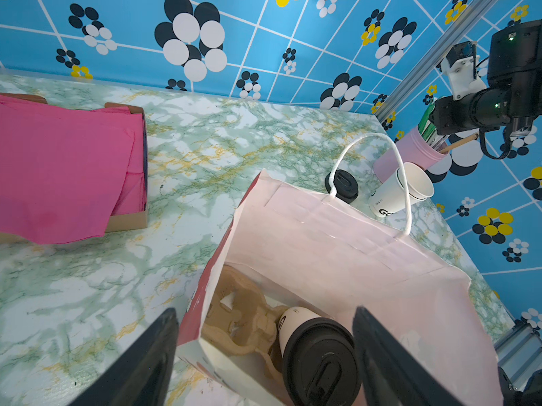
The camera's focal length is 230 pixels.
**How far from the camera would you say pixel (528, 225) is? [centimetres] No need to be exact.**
Around 61 centimetres

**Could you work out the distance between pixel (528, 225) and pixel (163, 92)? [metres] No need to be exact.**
Around 0.97 metres

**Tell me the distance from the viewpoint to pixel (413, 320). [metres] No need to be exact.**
Around 0.25 metres

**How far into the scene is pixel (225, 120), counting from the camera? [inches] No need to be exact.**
Around 22 inches

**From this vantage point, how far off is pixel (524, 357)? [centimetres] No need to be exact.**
Around 56 centimetres

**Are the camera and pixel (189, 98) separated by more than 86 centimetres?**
No

